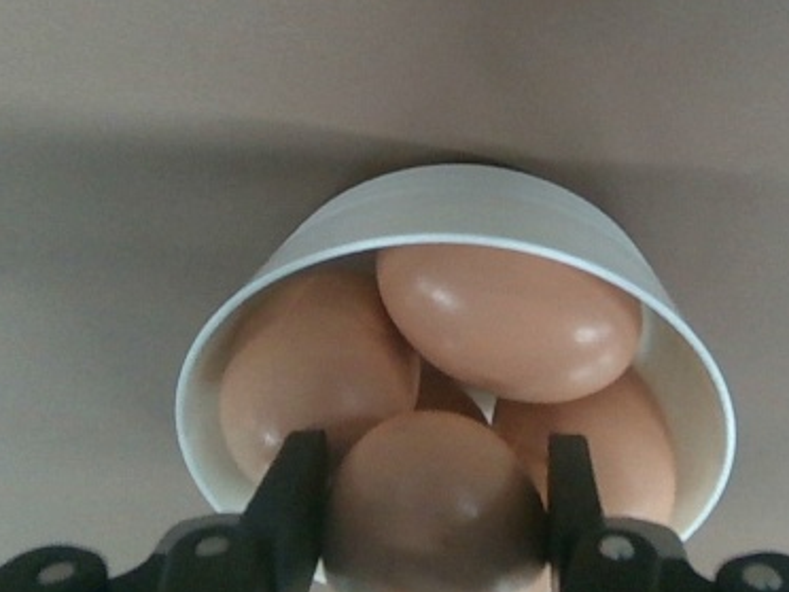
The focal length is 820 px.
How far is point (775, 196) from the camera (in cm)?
19.2
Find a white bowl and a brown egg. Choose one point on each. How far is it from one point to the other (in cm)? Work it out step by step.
White bowl: pixel (486, 206), depth ≈ 16.1 cm
Brown egg: pixel (520, 327), depth ≈ 15.9 cm
Offset in the image plane ≈ 2.4 cm
Depth offset = 16.1 − 15.9 = 0.2 cm
Straight-line distance = √(offset in the image plane² + depth offset²) = √(2.4² + 0.2²) = 2.4 cm
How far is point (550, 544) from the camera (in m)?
0.136
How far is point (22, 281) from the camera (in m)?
0.209
